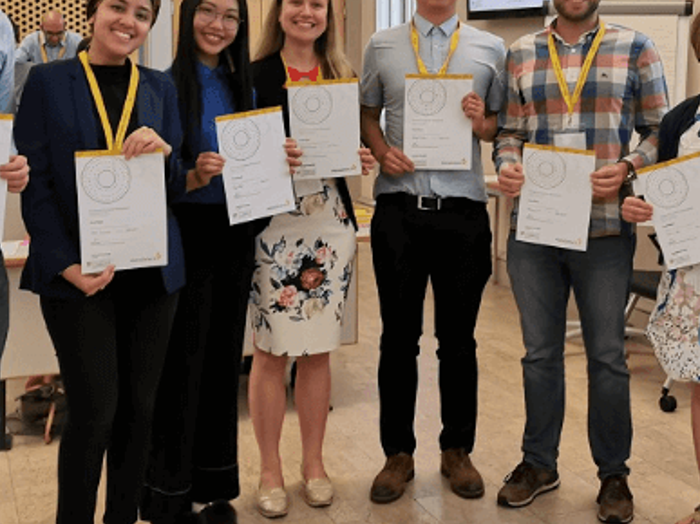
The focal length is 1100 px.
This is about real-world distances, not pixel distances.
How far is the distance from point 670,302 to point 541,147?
0.55m

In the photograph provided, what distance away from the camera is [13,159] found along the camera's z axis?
239cm

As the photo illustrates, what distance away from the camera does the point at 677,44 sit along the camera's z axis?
518 cm

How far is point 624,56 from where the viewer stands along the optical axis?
117 inches

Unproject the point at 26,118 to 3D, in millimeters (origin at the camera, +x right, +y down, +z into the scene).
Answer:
(-718, -322, 2498)

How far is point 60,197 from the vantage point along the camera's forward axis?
2522 millimetres

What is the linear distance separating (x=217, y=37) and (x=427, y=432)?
1.86 metres

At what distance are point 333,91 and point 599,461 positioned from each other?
1.34 metres

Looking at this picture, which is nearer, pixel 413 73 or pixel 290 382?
pixel 413 73

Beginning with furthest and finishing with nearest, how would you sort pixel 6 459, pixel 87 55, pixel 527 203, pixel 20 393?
pixel 20 393
pixel 6 459
pixel 527 203
pixel 87 55

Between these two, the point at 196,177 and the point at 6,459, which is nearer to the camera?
the point at 196,177

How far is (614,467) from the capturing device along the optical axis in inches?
127

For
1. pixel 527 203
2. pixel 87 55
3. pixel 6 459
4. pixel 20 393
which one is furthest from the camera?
pixel 20 393

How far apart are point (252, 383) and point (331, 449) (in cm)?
75

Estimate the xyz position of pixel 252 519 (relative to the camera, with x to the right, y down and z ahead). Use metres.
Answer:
(-0.28, 0.75, 3.29)

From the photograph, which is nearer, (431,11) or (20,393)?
(431,11)

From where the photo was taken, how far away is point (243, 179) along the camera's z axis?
2.84 m

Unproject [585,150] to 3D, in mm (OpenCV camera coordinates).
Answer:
(636, -300, 2927)

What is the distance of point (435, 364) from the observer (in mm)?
5058

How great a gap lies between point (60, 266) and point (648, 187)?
145 cm

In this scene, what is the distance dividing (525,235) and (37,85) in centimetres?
135

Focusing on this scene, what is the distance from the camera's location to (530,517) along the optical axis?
325 centimetres

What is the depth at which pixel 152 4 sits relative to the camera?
2.60 m
